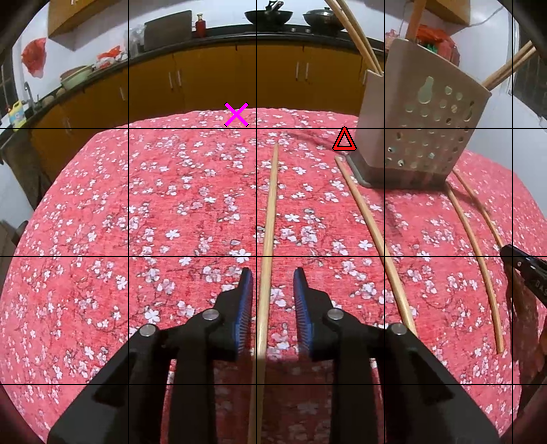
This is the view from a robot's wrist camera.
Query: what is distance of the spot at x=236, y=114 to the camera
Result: 28.8 cm.
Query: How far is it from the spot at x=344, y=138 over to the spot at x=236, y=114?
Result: 16.3 cm.
